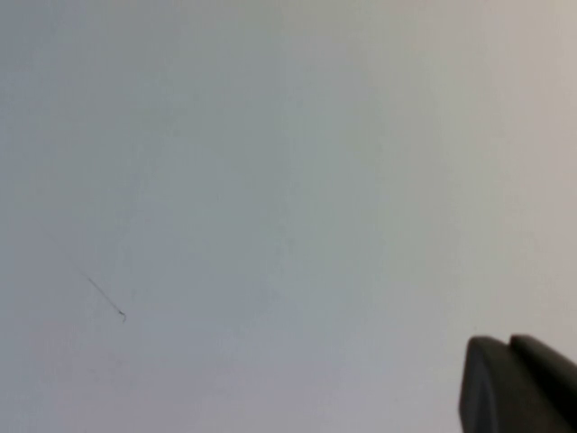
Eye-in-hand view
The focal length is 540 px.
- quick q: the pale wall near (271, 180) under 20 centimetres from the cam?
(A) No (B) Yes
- A
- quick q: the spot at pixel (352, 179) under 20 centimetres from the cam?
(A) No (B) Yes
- A
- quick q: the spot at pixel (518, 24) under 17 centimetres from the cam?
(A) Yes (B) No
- B
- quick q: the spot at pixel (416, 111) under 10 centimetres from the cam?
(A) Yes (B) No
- B
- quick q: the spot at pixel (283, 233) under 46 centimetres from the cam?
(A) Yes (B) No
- A
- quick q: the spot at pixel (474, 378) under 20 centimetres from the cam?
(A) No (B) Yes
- B
